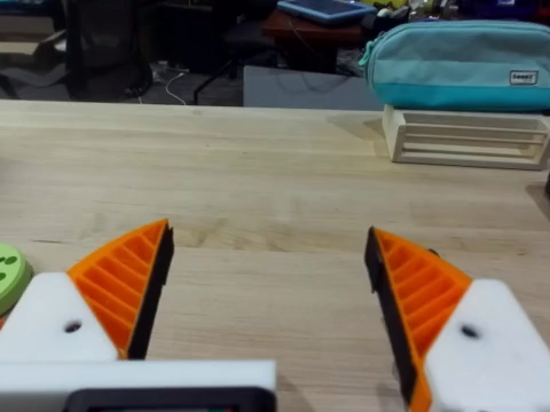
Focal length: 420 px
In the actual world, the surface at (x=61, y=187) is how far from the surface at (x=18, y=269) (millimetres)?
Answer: 151 mm
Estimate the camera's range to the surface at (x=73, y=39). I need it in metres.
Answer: 1.38 m
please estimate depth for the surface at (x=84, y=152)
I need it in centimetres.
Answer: 54 cm
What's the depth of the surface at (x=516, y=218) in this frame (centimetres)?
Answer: 46 cm
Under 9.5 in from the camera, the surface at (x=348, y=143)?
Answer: No
